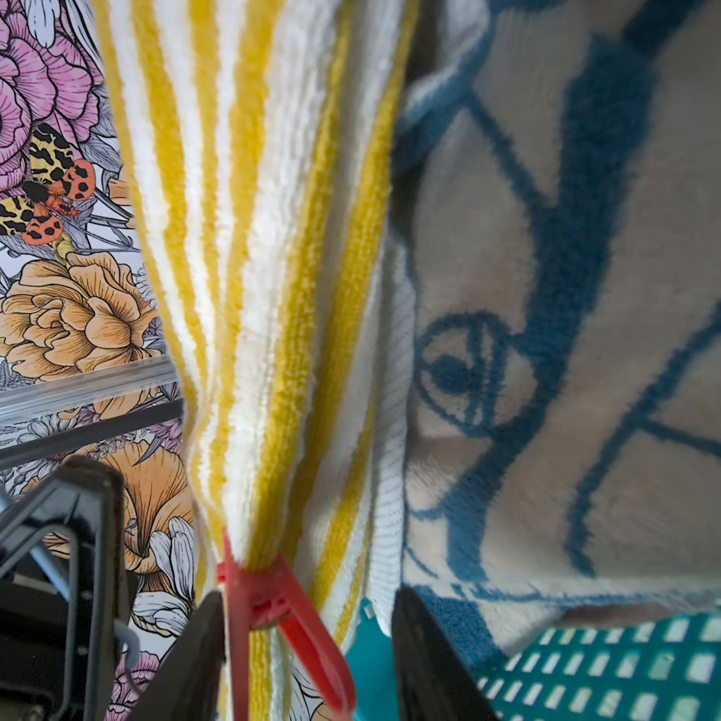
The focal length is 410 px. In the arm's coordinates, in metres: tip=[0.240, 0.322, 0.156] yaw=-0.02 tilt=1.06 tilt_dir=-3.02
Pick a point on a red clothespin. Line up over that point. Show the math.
Red clothespin: pixel (272, 591)
Going straight down, the gripper lands at: (310, 606)
Offset right in the image ~ -0.006 m
Offset up in the image ~ 0.002 m
Image right, in the arm's axes = (cos(yaw), sin(yaw)) = (cos(-0.02), sin(-0.02)) = (1.000, -0.020)
Image up, in the arm's axes = (-sin(yaw), cos(yaw)) = (0.020, 1.000)
Move = offset right * image right + offset up * image up = -0.006 * (1.000, -0.020) + 0.002 * (0.020, 1.000) = (-0.006, 0.002) m
Target = tip + move = (0.240, 0.322) + (-0.006, 0.002) = (0.234, 0.324) m
Length of the move = sqrt((-0.006)**2 + 0.002**2) = 0.006 m
Lined up before moving (within 0.02 m)? 0.006 < 0.02, so yes
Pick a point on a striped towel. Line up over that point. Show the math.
Striped towel: pixel (272, 248)
Going straight down, the gripper lands at: (310, 606)
Offset right in the image ~ -0.024 m
Offset up in the image ~ 0.072 m
Image right, in the arm's axes = (cos(yaw), sin(yaw)) = (cos(-0.02), sin(-0.02)) = (1.000, -0.020)
Image up, in the arm's axes = (-sin(yaw), cos(yaw)) = (0.020, 1.000)
Move = offset right * image right + offset up * image up = -0.024 * (1.000, -0.020) + 0.072 * (0.020, 1.000) = (-0.023, 0.072) m
Target = tip + move = (0.240, 0.322) + (-0.023, 0.072) = (0.217, 0.394) m
Length of the move = sqrt((-0.023)**2 + 0.072**2) = 0.076 m
Lined up before moving (within 0.02 m)? 0.076 >= 0.02, so no
